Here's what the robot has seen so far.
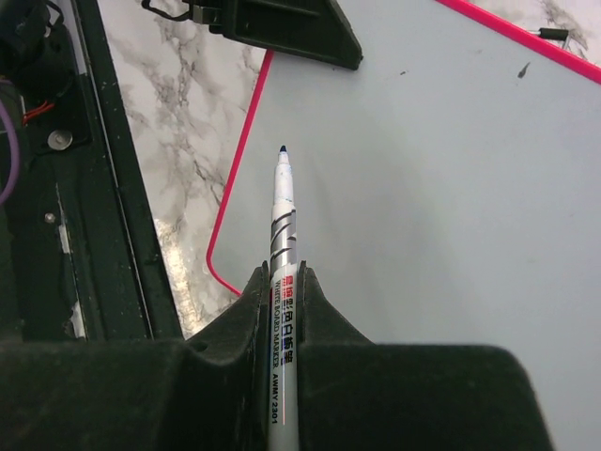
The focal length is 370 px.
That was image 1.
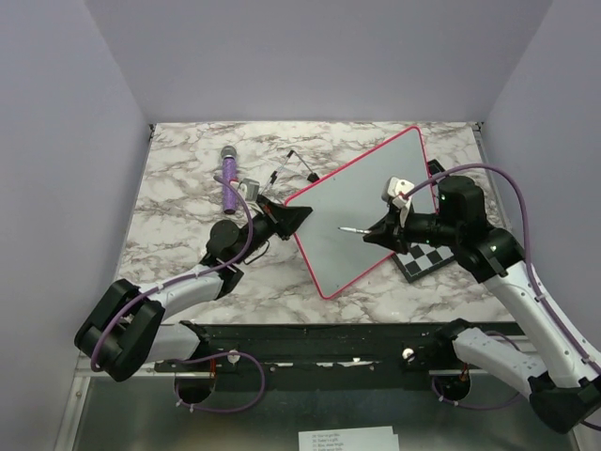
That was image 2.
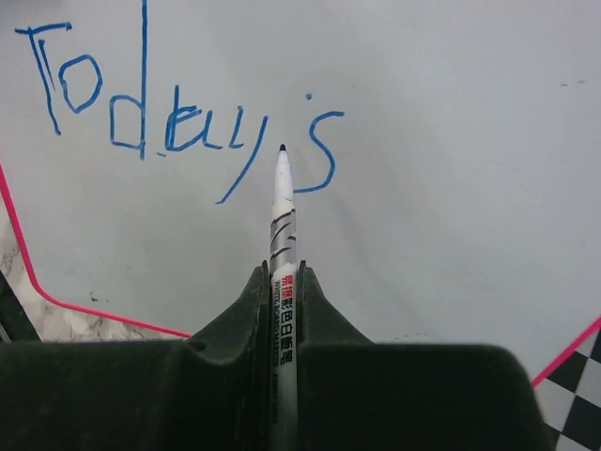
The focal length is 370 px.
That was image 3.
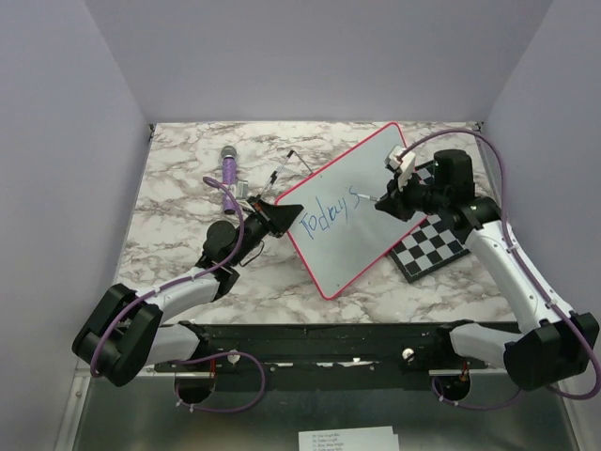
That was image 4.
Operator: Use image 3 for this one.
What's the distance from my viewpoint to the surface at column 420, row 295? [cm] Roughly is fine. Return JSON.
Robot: {"answer_cm": 25}
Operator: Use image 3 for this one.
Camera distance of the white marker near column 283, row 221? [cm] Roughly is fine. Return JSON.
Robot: {"answer_cm": 14}
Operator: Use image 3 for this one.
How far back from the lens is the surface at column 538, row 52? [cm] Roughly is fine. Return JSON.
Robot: {"answer_cm": 16}
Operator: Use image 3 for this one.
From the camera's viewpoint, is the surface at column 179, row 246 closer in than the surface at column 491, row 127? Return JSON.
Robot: {"answer": false}
